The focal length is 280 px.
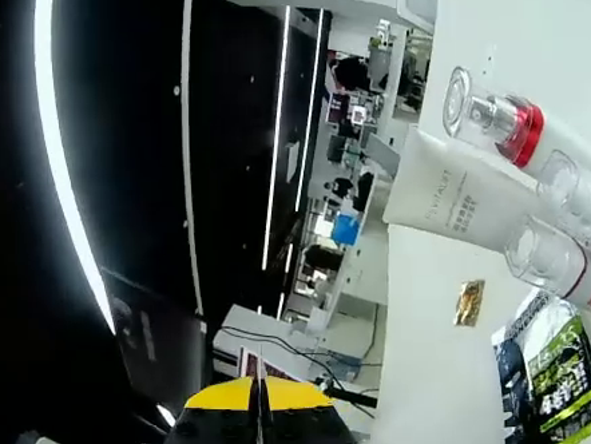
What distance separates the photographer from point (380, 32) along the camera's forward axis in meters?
4.383

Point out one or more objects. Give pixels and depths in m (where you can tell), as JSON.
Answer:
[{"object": "white tube", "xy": [464, 194], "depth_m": 0.143}, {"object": "green-and-black sachet", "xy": [551, 381]}]

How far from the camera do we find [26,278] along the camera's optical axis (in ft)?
4.396

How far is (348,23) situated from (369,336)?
5.920 metres

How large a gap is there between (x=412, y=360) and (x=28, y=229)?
2.305 metres

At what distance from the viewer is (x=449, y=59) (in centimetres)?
60.0

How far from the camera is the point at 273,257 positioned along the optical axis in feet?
19.701

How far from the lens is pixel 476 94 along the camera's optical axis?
111 millimetres

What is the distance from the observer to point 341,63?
12.802 ft

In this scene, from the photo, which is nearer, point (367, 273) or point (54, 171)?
point (54, 171)

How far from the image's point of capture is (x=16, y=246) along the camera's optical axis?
4.107ft

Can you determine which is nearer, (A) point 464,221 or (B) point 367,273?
(A) point 464,221

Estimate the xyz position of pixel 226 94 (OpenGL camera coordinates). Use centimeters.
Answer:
(-85.7, 172.2, -341.5)

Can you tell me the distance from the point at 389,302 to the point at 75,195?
189.6cm

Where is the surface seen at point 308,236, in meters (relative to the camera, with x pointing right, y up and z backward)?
(0.275, -0.300, -6.118)

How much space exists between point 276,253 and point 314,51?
4.594 meters

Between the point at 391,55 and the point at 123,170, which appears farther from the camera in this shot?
the point at 391,55

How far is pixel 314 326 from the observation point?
3761 mm
